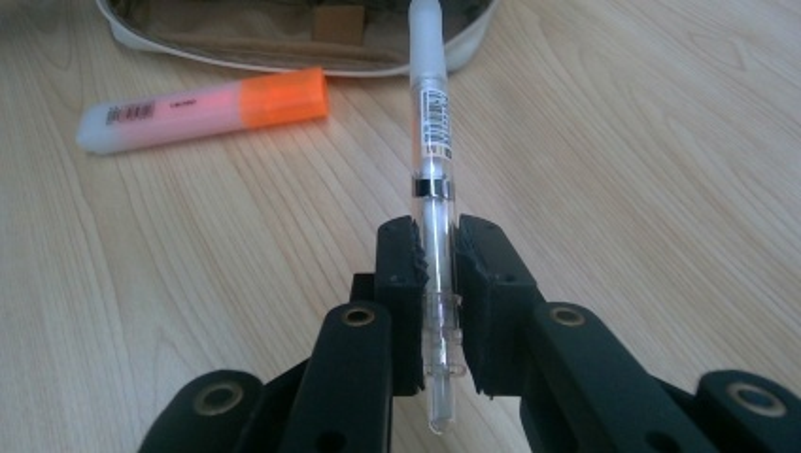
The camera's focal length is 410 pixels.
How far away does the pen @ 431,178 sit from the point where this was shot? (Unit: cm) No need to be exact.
About 9 centimetres
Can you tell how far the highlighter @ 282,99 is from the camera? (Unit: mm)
About 188 millimetres
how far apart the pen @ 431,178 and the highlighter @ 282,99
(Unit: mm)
About 123 millimetres
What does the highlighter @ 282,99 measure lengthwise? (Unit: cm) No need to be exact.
About 12 centimetres
